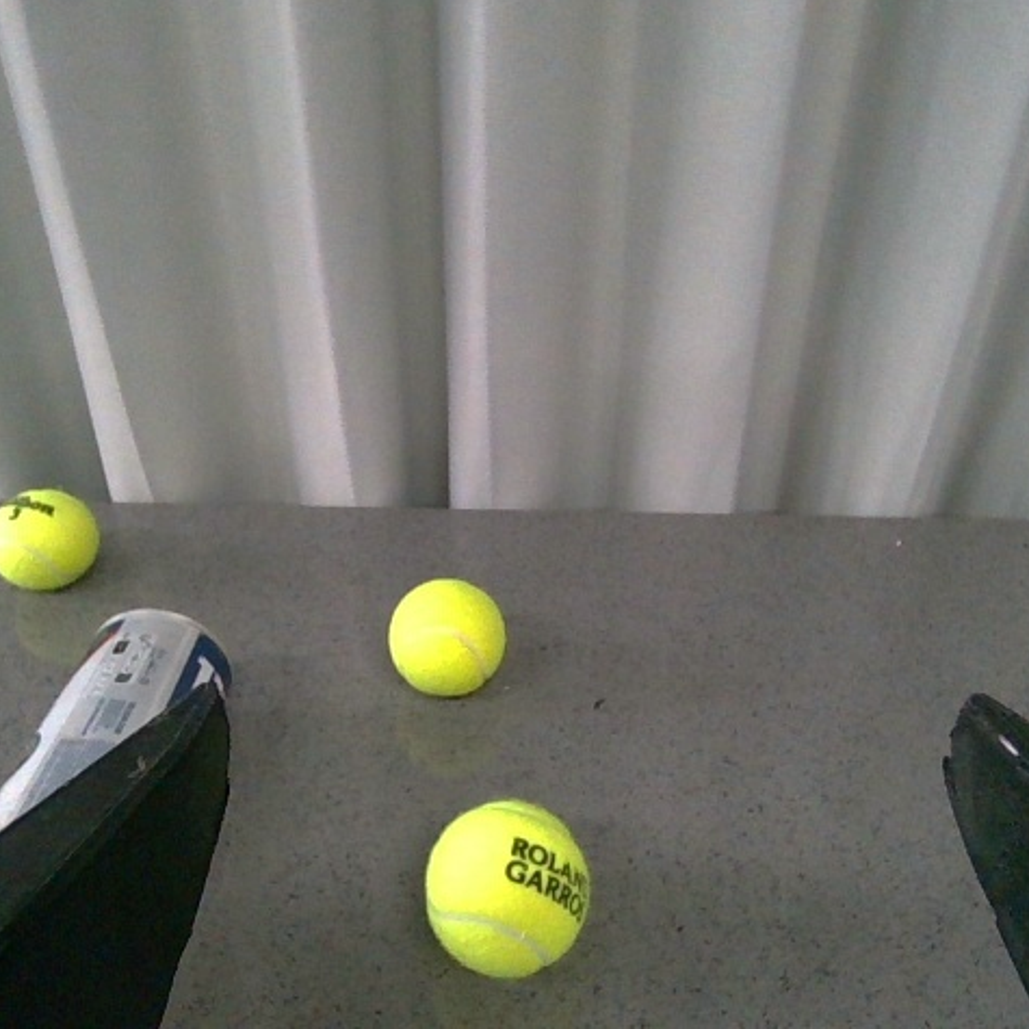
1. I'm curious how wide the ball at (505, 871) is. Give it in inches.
Approximately 2.7 in
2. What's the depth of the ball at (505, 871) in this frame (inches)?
Approximately 13.2 in
